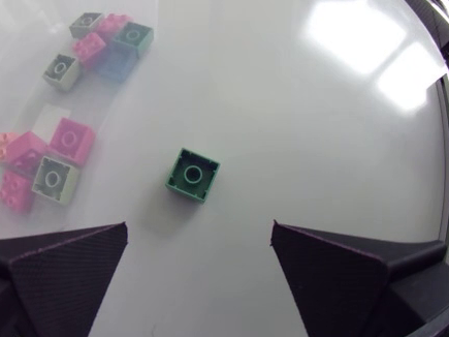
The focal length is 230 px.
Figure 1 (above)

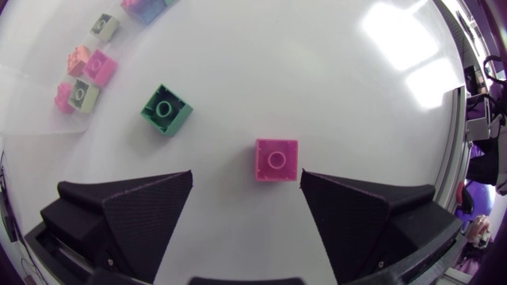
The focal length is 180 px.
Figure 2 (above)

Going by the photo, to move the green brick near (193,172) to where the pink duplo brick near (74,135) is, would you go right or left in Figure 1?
left
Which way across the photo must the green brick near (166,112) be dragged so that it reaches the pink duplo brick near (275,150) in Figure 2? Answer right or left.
right
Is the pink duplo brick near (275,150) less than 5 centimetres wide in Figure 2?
yes
